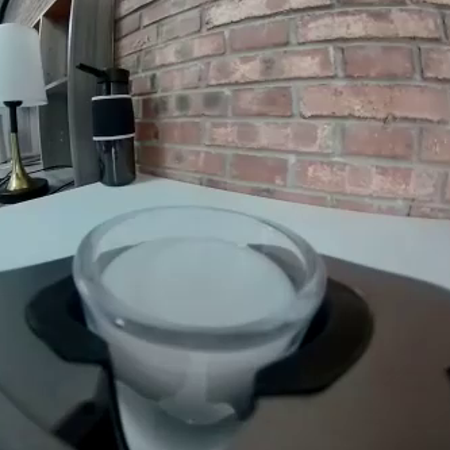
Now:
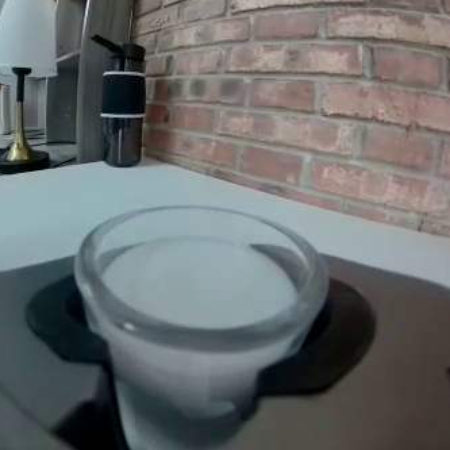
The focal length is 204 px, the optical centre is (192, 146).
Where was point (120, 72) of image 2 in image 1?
[107, 96]
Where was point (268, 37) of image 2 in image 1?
[242, 48]
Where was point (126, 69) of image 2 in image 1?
[112, 93]
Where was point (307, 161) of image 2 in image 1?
[292, 162]
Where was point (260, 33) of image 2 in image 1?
[235, 45]
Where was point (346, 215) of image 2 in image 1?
[335, 209]
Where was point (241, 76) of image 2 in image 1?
[221, 88]
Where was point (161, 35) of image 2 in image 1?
[143, 55]
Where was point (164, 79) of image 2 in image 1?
[150, 97]
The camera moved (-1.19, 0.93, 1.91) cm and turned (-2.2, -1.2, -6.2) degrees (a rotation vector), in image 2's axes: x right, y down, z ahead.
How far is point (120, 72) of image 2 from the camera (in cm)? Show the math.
Match in image 1: (107, 96)
Lens distortion: too large to triangulate
Depth by eye ≈ 36.6 cm
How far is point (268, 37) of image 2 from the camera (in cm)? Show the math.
Match in image 1: (242, 48)
Lens distortion: too large to triangulate
Depth by eye ≈ 31.1 cm
